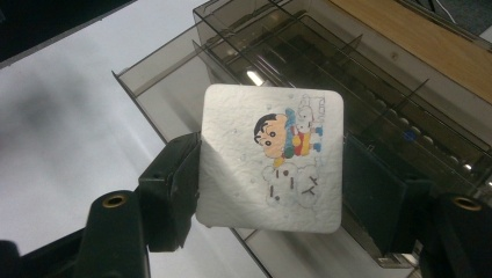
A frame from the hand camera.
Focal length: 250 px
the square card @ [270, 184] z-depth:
8.5 centimetres
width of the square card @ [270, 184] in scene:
4.8 centimetres
